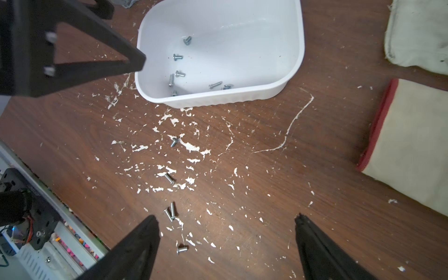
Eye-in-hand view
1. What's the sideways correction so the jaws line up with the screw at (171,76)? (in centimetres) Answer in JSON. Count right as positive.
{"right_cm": -10.5}
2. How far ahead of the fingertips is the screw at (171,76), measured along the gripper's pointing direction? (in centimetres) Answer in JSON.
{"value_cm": 25.2}
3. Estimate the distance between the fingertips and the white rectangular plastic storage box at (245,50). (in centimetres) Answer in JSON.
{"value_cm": 26.5}
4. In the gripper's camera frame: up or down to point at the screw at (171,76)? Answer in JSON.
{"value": "up"}
